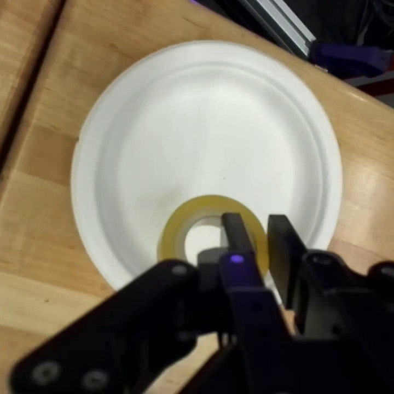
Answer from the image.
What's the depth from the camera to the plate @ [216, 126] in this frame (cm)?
22.8 centimetres.
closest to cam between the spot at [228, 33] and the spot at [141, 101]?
The spot at [141, 101].
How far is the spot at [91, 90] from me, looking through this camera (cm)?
21.4 centimetres.
